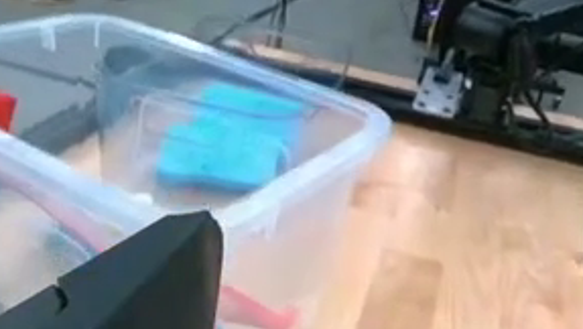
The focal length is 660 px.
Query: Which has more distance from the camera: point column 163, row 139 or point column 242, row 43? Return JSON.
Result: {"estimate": "point column 242, row 43"}
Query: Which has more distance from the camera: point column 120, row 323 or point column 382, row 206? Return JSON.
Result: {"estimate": "point column 382, row 206"}
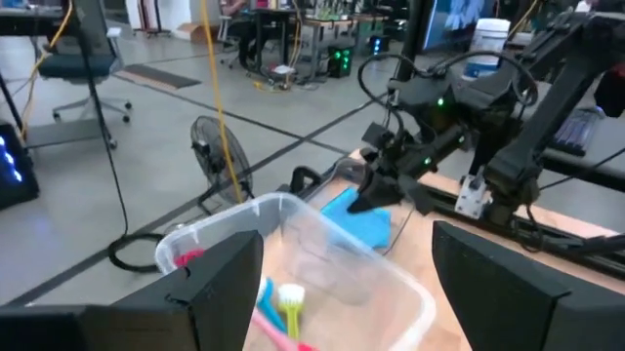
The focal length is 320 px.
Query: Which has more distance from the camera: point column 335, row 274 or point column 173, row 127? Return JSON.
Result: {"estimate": "point column 173, row 127"}
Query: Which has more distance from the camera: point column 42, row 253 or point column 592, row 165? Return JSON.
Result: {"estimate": "point column 42, row 253"}
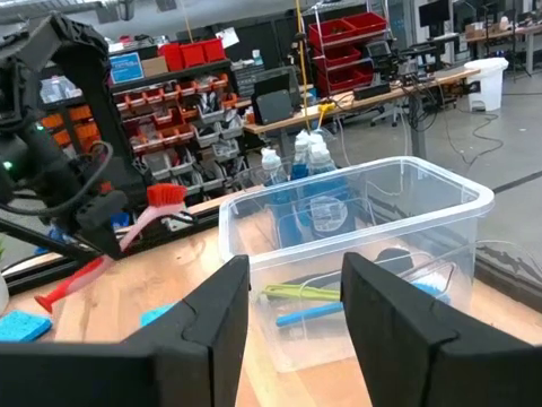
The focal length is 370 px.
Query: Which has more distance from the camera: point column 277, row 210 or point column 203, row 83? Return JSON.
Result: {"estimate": "point column 203, row 83"}
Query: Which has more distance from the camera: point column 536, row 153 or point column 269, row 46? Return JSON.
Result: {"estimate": "point column 269, row 46"}
